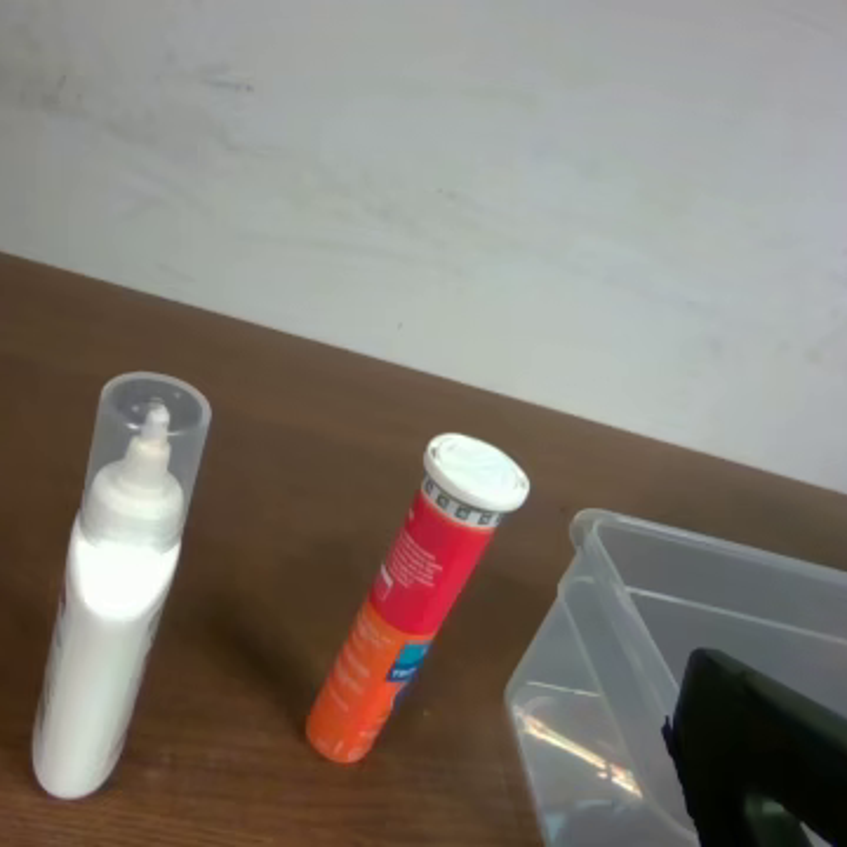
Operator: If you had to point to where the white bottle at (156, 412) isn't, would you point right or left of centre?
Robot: Right
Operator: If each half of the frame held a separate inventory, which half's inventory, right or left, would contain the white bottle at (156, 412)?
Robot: Left
